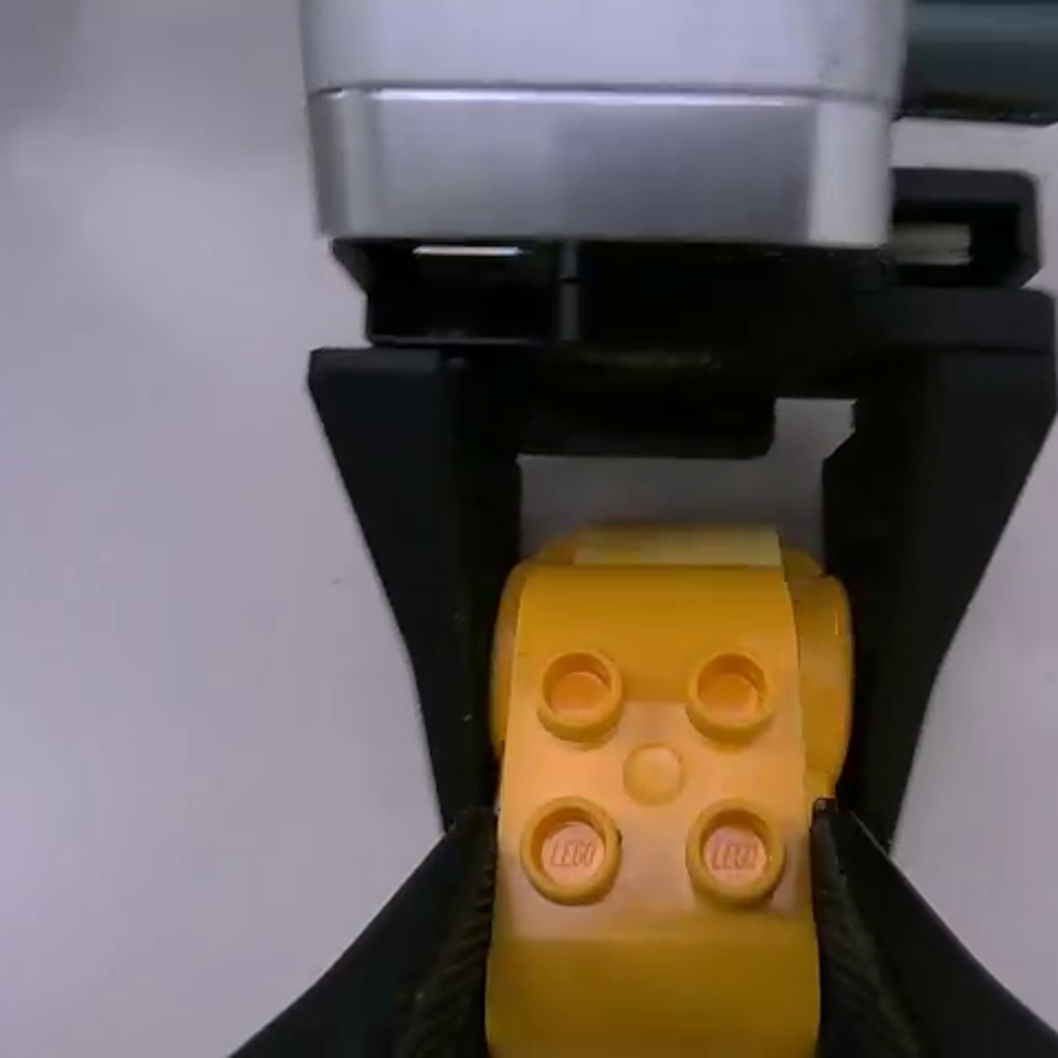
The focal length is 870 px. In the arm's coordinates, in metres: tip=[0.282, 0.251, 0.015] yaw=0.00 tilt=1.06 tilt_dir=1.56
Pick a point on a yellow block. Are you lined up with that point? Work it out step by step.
Yellow block: pixel (673, 662)
Spot straight below the gripper: (650, 856)
Offset right in the picture: about 0.003 m
Offset up in the picture: about 0.017 m
Picture right, in the arm's axes = (cos(yaw), sin(yaw)) = (cos(0.00), sin(0.00)) = (1.000, 0.000)
Picture up, in the arm's axes = (-sin(yaw), cos(yaw)) = (0.000, 1.000)
Move = offset right * picture right + offset up * picture up = 0.003 * (1.000, 0.000) + 0.017 * (0.000, 1.000) = (0.003, 0.017) m
Goal = tip + move = (0.282, 0.251) + (0.003, 0.017) = (0.285, 0.268) m
Distance to move = sqrt(0.003^2 + 0.017^2) = 0.017 m
Lined up (within 0.02 m)? 0.017 < 0.02, so yes
